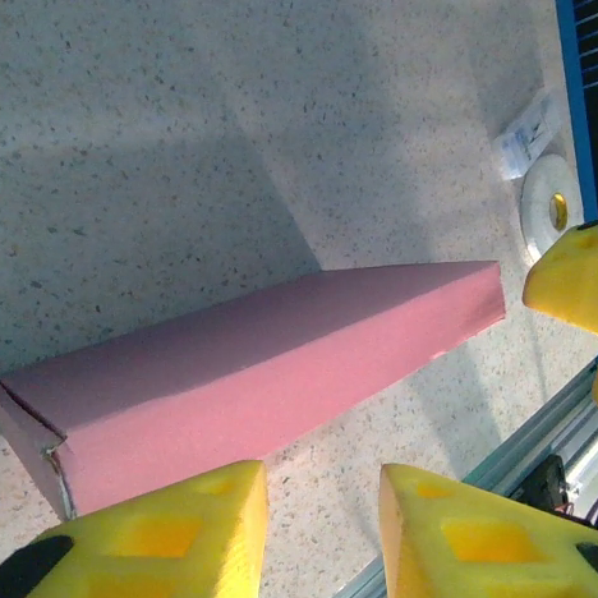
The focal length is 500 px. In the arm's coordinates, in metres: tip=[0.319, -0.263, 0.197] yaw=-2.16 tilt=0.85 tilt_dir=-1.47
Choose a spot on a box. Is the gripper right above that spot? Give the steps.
Box: pixel (265, 371)
Going straight down, the gripper lands at: (191, 437)
Gap right in the picture ~ 0.023 m
Gap up in the picture ~ 0.016 m
Picture right, in the arm's axes = (cos(yaw), sin(yaw)) = (cos(-2.16), sin(-2.16)) = (-0.556, -0.831)
Picture up, in the arm's axes = (-sin(yaw), cos(yaw)) = (0.831, -0.556)
Move = gap right * picture right + gap up * picture up = 0.023 * (-0.556, -0.831) + 0.016 * (0.831, -0.556) = (0.001, -0.028) m
Target = tip + move = (0.319, -0.263) + (0.001, -0.028) = (0.320, -0.291) m
Distance to move = sqrt(0.001**2 + (-0.028)**2) = 0.028 m
Lined up (within 0.02 m)? 0.028 >= 0.02, so no
